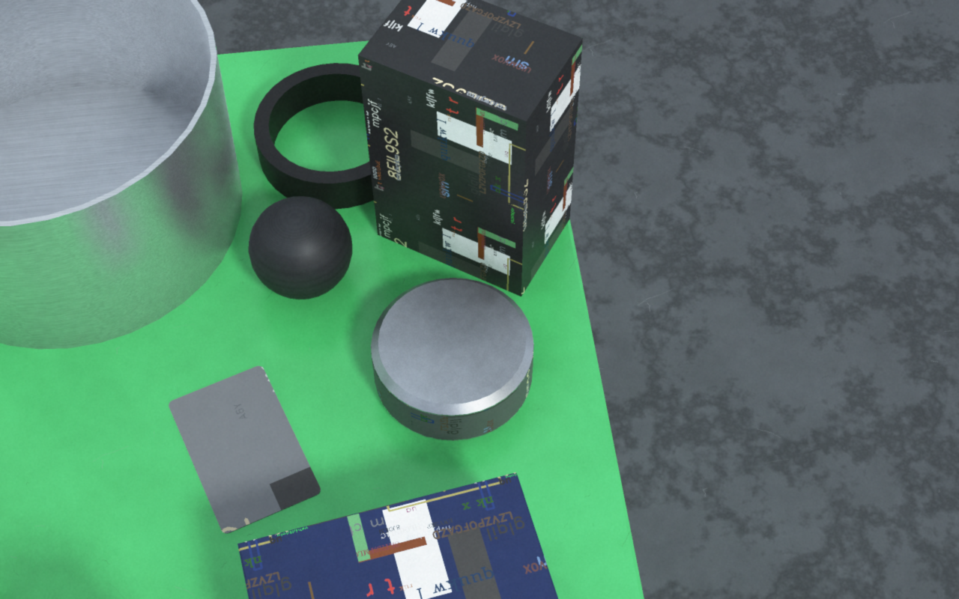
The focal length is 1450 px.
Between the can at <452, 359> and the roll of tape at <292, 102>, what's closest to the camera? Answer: the can
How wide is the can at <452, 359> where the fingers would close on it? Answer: 3.3 inches, roughly.
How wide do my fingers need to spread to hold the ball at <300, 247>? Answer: Looks like 2.2 inches.
